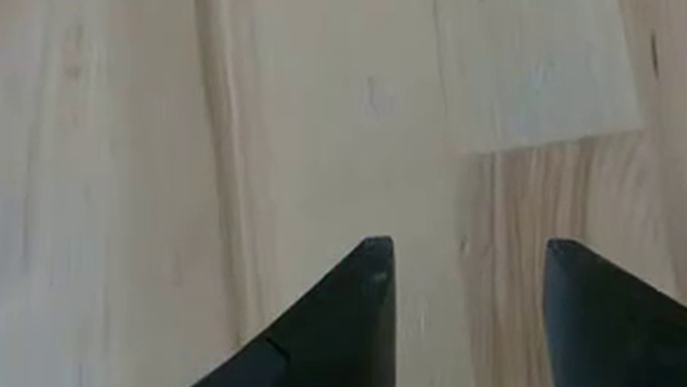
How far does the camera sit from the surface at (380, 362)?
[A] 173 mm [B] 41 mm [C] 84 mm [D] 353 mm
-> C
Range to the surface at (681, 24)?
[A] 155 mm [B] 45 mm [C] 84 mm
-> A
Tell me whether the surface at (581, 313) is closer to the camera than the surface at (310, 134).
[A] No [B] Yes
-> B
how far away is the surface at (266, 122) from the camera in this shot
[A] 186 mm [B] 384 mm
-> A
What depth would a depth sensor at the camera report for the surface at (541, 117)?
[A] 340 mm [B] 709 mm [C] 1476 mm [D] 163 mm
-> D
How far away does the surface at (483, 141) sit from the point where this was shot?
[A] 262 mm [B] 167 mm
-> B
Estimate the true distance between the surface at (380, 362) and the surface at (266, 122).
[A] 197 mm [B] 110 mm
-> B
